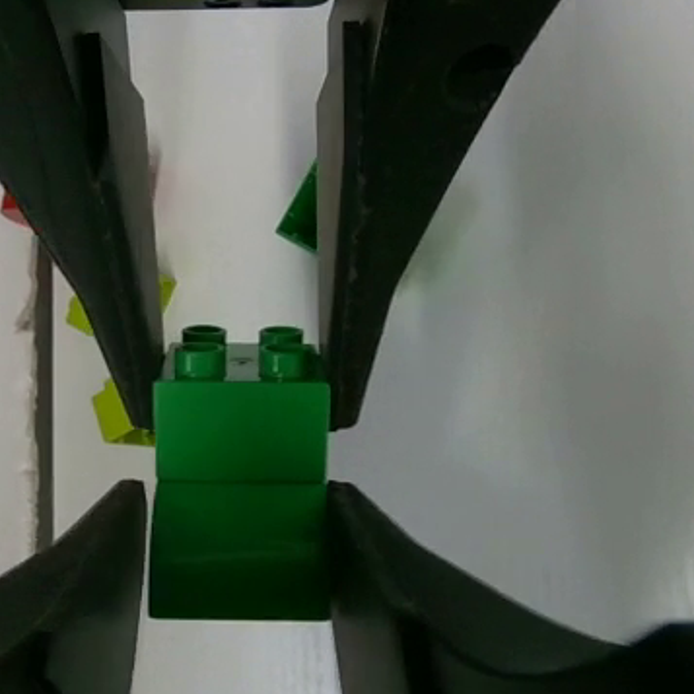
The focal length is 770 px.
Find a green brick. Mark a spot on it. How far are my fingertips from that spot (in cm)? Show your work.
Where the fingertips would meet: pixel (232, 504), depth ~ 14.9 cm
Green brick: pixel (236, 547), depth ~ 13.5 cm
Ahead = object depth - fingertip depth = 13.5 - 14.9 = -1.4 cm
Right of the fingertips ~ 0.1 cm
Down from the fingertips ~ 0.6 cm
Total distance = sqrt(ahead**2 + right**2 + down**2) = sqrt((-1.4)**2 + 0.1**2 + 0.6**2) = 1.5 cm
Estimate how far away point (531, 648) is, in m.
0.071
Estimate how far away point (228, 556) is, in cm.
13.4
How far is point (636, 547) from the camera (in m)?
0.219
